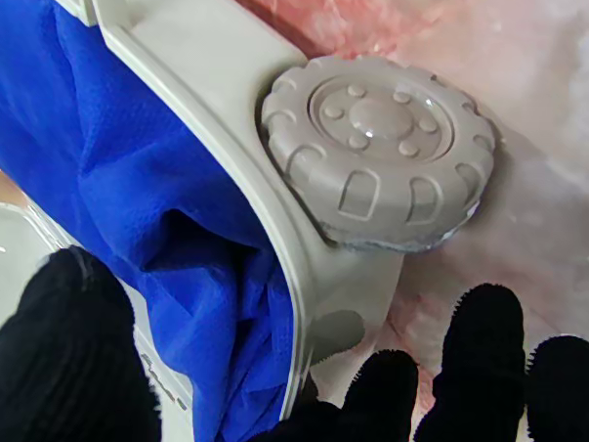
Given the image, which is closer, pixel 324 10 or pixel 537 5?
pixel 537 5

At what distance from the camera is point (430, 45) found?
0.486ft

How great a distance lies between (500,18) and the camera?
0.132 meters

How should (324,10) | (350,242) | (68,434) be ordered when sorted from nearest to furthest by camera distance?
(68,434)
(350,242)
(324,10)

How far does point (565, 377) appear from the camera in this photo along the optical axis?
0.110 m

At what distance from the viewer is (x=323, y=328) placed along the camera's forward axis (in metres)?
0.132

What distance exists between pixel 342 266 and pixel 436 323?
0.268ft

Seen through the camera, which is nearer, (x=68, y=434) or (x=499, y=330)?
(x=68, y=434)

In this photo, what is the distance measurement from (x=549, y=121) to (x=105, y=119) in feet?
0.385

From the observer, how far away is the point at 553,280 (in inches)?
5.97

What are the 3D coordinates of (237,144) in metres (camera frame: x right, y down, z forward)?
(-0.013, -0.017, 0.124)

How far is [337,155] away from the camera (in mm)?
118

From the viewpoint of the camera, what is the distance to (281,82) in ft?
0.426

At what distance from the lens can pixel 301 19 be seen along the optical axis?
0.582 ft

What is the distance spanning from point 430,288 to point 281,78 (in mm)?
96

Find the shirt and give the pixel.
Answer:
(103,156)

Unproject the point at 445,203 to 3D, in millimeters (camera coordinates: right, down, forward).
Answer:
(32, -3, 120)

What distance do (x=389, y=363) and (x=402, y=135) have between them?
0.198 ft

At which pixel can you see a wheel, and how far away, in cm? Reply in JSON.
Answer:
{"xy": [377, 152], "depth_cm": 12.2}
